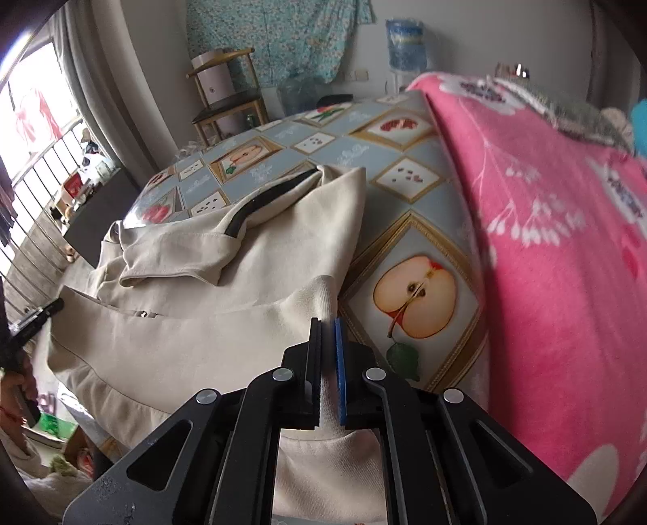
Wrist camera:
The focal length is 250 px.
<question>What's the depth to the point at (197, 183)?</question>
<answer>approximately 41.5 centimetres</answer>
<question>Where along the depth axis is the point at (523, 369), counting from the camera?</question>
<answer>approximately 13.8 centimetres</answer>
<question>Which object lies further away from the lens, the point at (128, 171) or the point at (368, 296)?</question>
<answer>the point at (128, 171)</answer>
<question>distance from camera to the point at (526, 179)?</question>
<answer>approximately 22.8 centimetres</answer>
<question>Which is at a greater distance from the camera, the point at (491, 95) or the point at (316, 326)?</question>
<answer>the point at (491, 95)</answer>
